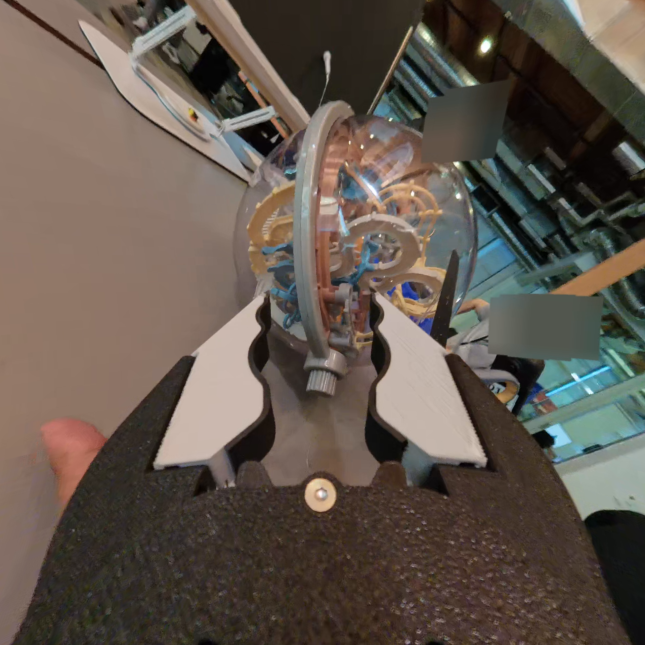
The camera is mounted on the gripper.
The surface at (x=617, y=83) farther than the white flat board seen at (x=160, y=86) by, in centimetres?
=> 147.8 cm
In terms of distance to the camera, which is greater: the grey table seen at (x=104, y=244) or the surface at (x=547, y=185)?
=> The surface at (x=547, y=185)
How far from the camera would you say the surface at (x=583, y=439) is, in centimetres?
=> 372.8 cm
